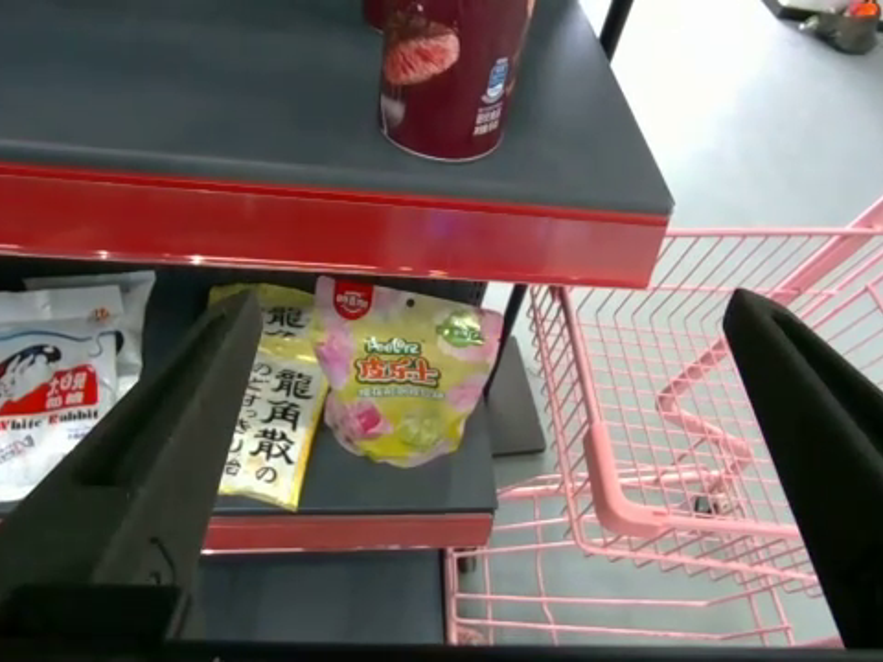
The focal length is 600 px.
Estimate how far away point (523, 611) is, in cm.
105.6
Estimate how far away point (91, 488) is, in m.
0.08
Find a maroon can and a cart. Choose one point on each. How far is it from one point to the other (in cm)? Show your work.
Maroon can: pixel (451, 37), depth ~ 25.0 cm
Cart: pixel (598, 508), depth ~ 44.2 cm
Offset in the image plane ~ 27.8 cm
Depth offset = 44.2 - 25.0 = 19.2 cm
Straight-line distance = sqrt(offset in the image plane**2 + depth offset**2) = sqrt(27.8**2 + 19.2**2) = 33.8 cm
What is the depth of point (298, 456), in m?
0.62
